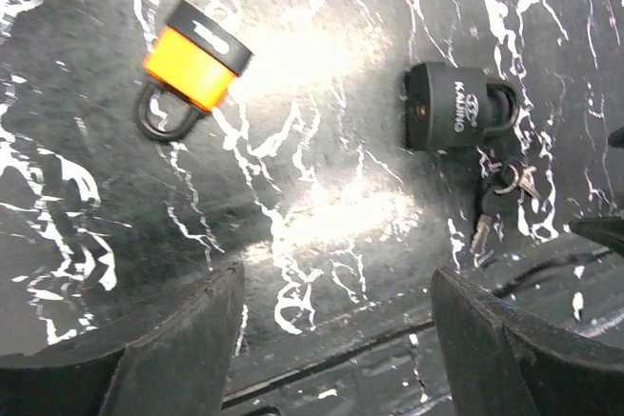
Operator: If the orange padlock at <188, 64> and the black padlock at <455, 107> traded places in a tray, with the black padlock at <455, 107> moving to where the orange padlock at <188, 64> is, which way in the image would the black padlock at <455, 107> move, left or right?
Options: left | right
Robot: left
Operator: If the aim is to nudge the orange padlock at <188, 64> so it ends up further from the black padlock at <455, 107>, should the gripper contact the orange padlock at <188, 64> on its right or left side from the camera's perspective?
Options: right | left
Robot: right
